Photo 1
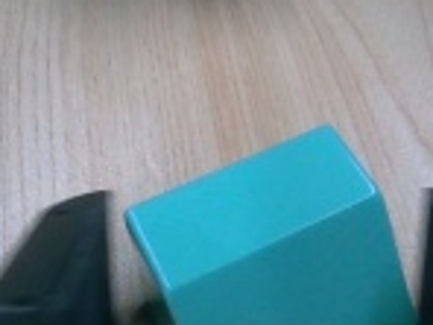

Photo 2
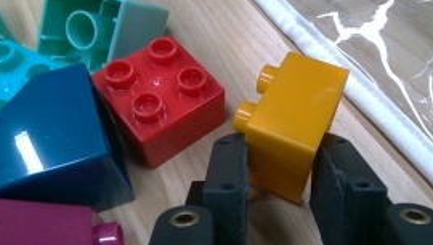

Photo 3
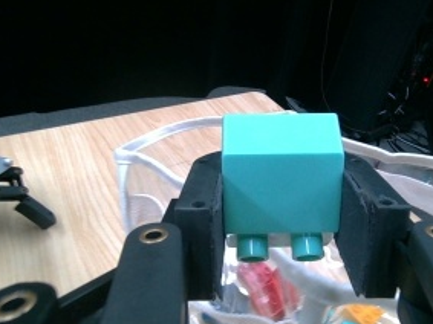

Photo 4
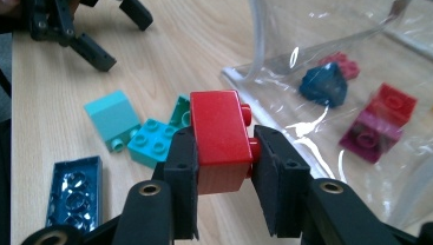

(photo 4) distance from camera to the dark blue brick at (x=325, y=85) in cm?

24.3 cm

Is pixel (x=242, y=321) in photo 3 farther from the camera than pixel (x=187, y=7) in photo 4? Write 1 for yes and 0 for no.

0

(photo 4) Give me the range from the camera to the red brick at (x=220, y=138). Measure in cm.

10.4 cm

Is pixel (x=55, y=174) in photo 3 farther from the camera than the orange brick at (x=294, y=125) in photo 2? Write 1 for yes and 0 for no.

1

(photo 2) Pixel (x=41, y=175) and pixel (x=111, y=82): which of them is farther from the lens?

Pixel (x=111, y=82)

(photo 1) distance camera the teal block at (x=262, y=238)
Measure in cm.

8.0 cm

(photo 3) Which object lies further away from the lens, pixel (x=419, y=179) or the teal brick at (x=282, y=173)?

Pixel (x=419, y=179)

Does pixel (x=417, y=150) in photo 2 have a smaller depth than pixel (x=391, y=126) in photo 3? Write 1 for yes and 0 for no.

1

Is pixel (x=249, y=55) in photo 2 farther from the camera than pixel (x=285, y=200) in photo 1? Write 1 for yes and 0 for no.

1

